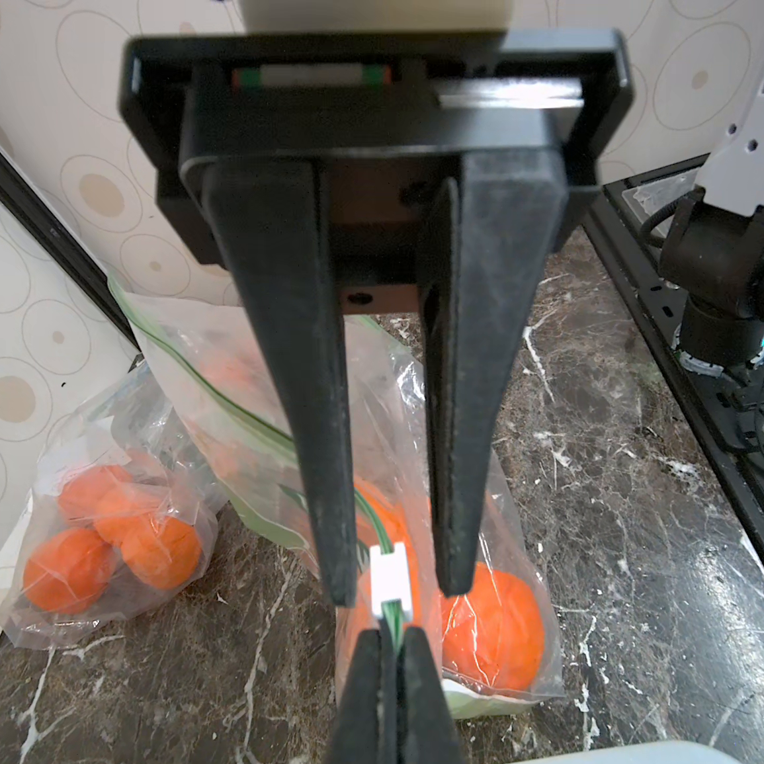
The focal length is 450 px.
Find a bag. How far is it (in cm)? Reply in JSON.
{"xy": [125, 494], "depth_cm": 43.9}
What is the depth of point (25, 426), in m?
0.59
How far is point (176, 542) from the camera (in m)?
0.40
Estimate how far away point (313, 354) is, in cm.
8.2
